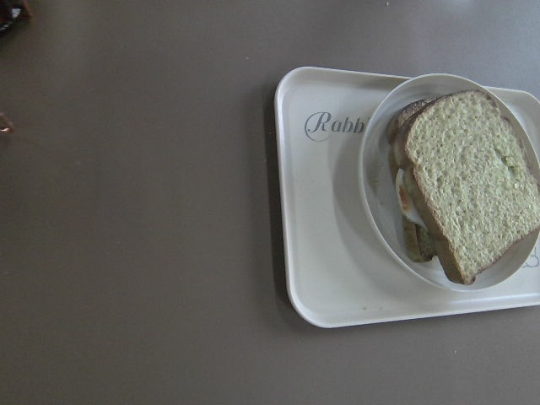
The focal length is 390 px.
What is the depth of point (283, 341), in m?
0.310
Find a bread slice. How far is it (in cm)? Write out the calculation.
Location: (471, 185)
Edges: (434, 100), (503, 252)
Span in the image = √((503 - 434)² + (252 - 100)²) = 167 px
Actual span ≈ 14.0 cm
Depth = focal length · actual span / span in the image = 390 · 14.0 / 167 = 32.7 cm
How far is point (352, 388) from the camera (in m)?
0.322
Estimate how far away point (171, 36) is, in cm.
31.8
